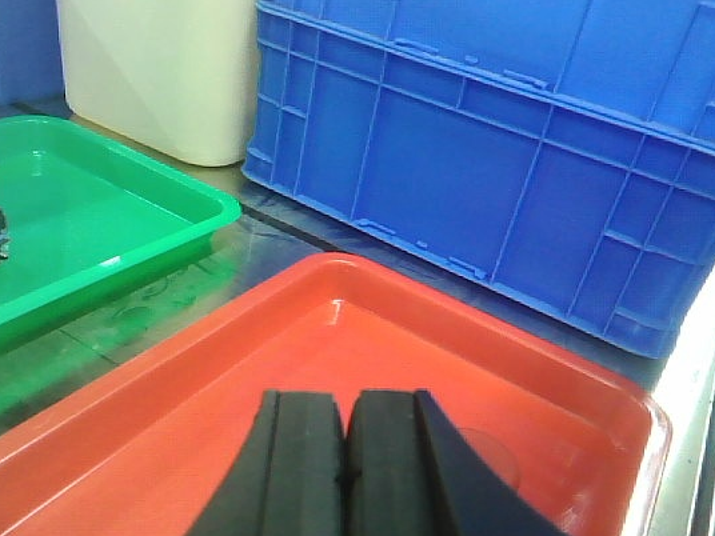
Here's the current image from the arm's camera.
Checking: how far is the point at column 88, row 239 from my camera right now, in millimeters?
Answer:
500
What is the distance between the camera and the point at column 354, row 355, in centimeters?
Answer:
43.8
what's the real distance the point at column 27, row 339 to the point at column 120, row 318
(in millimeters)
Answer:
57
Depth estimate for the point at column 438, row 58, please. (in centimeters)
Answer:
49.7
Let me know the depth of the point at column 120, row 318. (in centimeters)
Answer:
43.0
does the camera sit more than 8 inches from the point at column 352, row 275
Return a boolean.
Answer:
true
